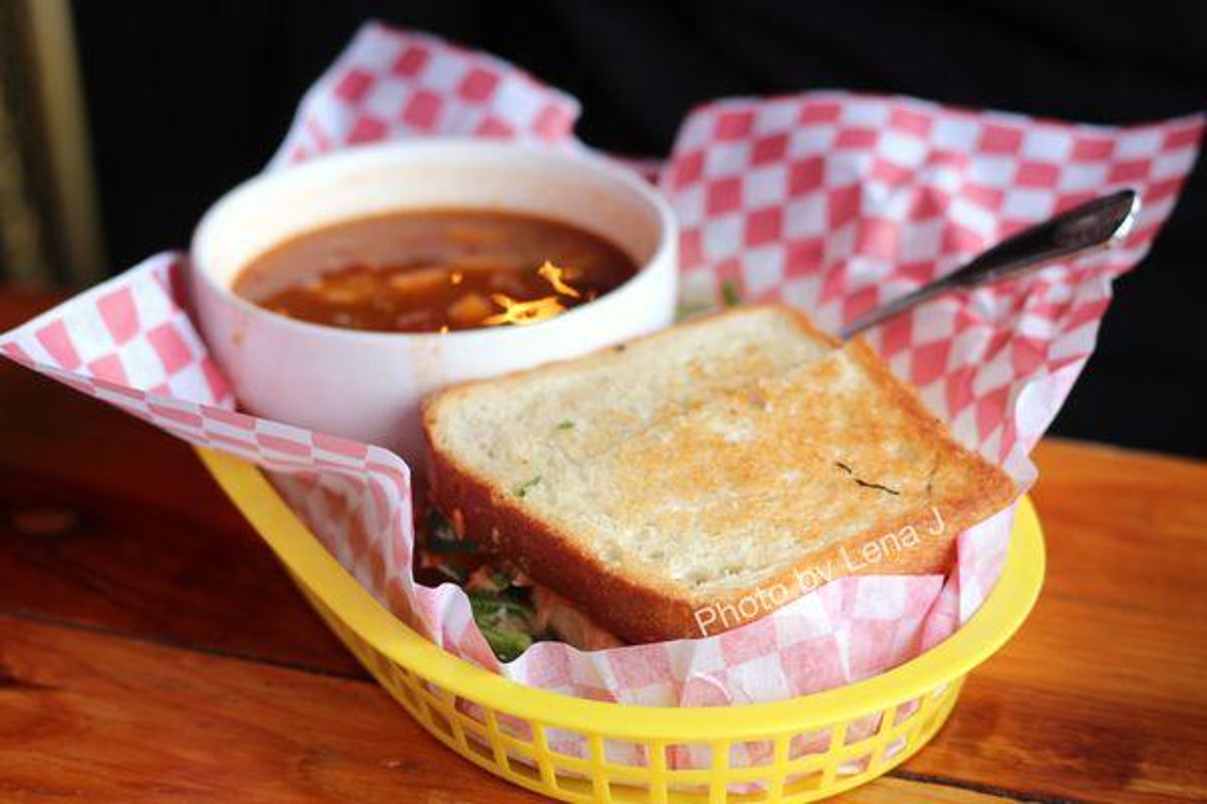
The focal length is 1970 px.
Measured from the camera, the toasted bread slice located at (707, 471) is 421 millimeters away.
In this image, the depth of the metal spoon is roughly 470 millimeters.
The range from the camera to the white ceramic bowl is 446 millimeters.
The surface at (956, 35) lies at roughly 589 millimeters from the camera.
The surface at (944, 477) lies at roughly 417 millimeters from the camera.
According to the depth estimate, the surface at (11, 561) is 464 millimeters from the camera.
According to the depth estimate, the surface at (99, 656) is 434 millimeters from the camera.
